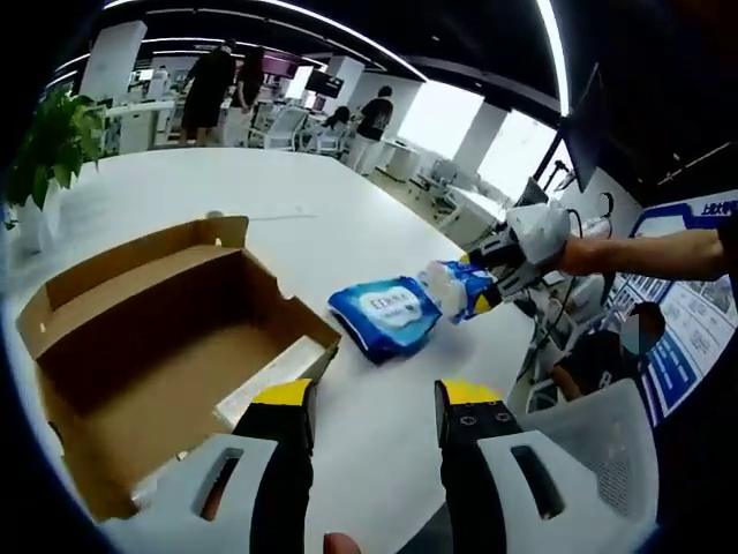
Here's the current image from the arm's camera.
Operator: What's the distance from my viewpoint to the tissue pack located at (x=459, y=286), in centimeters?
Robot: about 30.9 cm
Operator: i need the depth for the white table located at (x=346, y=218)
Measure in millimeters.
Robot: about 619 mm
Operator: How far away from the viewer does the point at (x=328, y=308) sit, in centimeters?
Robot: about 35.5 cm
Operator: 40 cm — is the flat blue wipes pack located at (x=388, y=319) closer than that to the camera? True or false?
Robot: true
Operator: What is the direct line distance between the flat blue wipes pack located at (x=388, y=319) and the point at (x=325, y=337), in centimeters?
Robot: about 12.9 cm
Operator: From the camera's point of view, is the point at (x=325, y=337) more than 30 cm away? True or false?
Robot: false
